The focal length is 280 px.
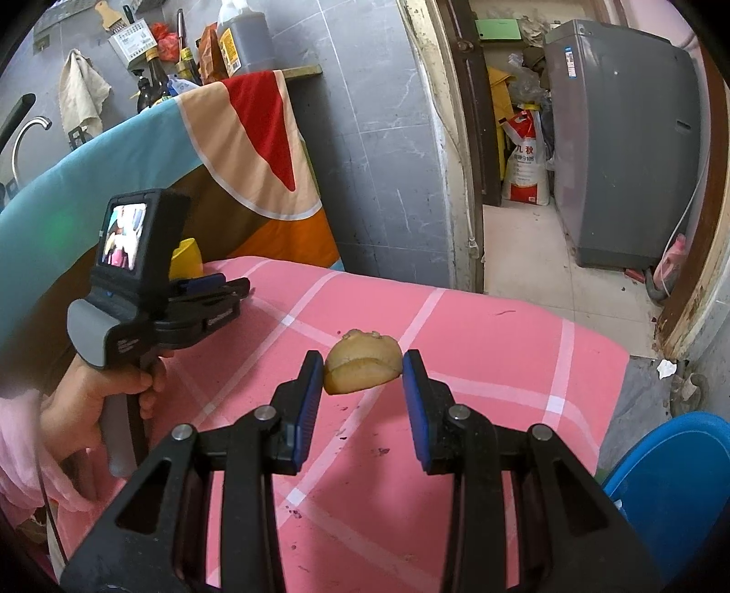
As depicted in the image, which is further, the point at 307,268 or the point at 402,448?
the point at 307,268

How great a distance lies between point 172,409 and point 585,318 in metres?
0.95

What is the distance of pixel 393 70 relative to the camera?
391mm

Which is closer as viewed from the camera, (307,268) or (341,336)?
(341,336)

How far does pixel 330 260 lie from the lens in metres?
0.54

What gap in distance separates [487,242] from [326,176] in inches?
28.58

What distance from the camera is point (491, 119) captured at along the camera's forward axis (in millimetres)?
978

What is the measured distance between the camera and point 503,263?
3.041 feet

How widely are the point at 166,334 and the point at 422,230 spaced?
566 millimetres

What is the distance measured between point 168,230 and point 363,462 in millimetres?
175

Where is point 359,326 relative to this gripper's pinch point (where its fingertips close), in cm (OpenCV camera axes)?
(-0.2, -0.9, 8.0)

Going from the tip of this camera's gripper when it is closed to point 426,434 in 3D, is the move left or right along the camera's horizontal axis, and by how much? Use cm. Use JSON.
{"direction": "right", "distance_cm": 1.7}

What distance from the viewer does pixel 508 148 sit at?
1110 millimetres

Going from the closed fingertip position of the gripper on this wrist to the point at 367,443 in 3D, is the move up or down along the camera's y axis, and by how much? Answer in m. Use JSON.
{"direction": "down", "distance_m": 0.048}

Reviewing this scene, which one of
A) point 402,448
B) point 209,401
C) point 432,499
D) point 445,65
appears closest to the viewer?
point 432,499

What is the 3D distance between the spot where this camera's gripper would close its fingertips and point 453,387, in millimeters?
58

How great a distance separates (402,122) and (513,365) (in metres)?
0.49

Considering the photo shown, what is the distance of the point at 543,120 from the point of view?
937 millimetres

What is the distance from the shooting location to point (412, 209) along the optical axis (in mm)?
592

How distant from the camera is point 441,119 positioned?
1.405 feet

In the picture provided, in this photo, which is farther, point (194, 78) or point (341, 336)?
point (194, 78)

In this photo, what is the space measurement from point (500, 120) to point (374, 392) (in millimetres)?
1382

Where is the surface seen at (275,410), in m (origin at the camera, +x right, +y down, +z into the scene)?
(-0.025, 0.036, 0.076)

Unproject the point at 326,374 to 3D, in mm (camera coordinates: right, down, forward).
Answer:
(-14, 35, 113)

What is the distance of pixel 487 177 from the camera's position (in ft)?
3.86

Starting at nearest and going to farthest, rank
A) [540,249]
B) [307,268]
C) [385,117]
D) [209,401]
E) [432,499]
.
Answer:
[432,499] < [209,401] < [307,268] < [385,117] < [540,249]

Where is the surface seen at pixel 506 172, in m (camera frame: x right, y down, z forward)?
(0.738, -0.595, 1.188)
